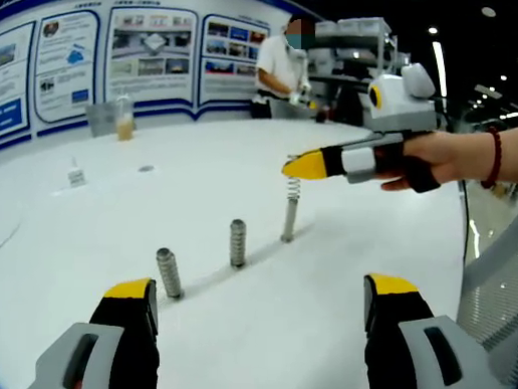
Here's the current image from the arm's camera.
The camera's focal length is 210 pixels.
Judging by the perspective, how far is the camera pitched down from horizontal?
about 27 degrees

